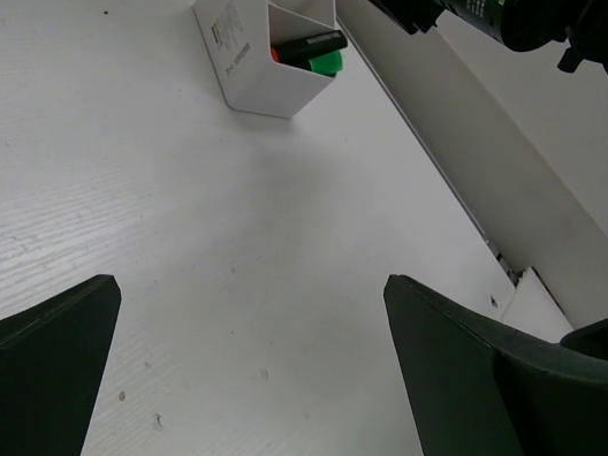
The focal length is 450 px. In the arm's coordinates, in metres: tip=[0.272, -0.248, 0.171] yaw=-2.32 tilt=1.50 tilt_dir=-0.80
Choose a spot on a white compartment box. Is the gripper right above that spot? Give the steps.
White compartment box: at (260, 0)
Going straight down, the gripper lands at: (98, 392)
Gap right in the picture ≈ 0.045 m
Gap up in the picture ≈ 0.322 m
Picture right, in the arm's axes = (cos(yaw), sin(yaw)) = (cos(-2.32), sin(-2.32)) = (-0.681, -0.732)
Picture up, in the arm's axes = (-sin(yaw), cos(yaw)) = (0.732, -0.681)
Move = gap right × picture right + gap up × picture up = 0.045 × (-0.681, -0.732) + 0.322 × (0.732, -0.681) = (0.205, -0.252) m
Target = tip + move = (0.272, -0.248) + (0.205, -0.252) = (0.477, -0.500) m
Distance to move = √(0.205² + (-0.252)²) = 0.325 m
Lined up (within 0.02 m)? 0.325 ≥ 0.02, so no
